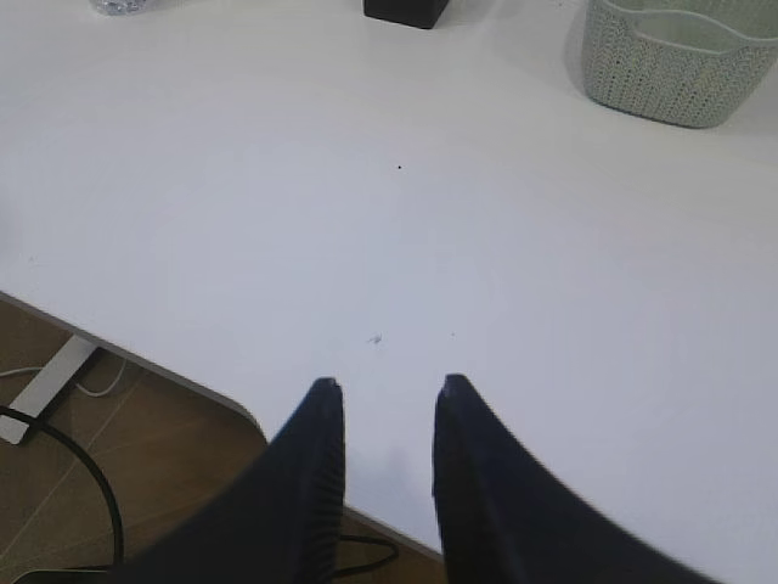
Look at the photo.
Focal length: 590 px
If the end effector travels 80 cm straight along where it's pointed, does it stop short of the basket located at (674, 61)?
A. Yes
B. No
B

How far do I need to slide sideways to line up with the basket?
A. left: 22 cm
B. right: 22 cm
B

